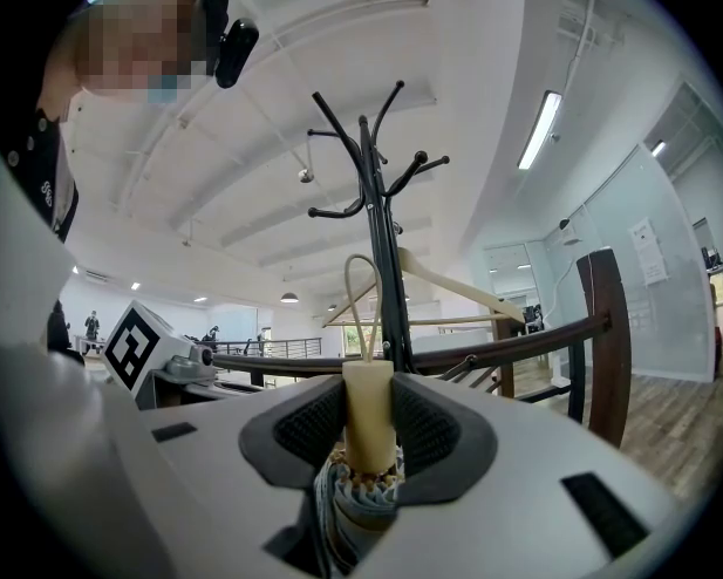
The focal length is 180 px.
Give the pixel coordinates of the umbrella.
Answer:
[362,498]

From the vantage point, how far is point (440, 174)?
241.5cm

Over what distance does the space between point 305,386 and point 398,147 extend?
10.115 ft

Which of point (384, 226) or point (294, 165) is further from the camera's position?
point (294, 165)

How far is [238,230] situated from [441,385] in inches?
194.38

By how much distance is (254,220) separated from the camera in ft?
11.46

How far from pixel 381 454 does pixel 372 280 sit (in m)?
0.32

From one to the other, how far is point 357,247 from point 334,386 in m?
4.62

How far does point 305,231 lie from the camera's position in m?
4.03

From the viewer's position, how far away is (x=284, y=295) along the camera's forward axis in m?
4.96

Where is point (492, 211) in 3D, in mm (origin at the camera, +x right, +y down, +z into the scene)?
(1386, -832, 1523)

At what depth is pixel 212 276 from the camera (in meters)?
4.09

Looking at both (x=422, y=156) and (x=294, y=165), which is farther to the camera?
(x=294, y=165)

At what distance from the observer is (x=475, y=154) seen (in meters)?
1.16

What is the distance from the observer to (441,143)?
6.793ft

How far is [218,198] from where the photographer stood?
2602 mm

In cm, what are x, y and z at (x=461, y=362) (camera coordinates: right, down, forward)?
(31.9, 23.7, 49.9)

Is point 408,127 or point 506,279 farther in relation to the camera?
point 506,279
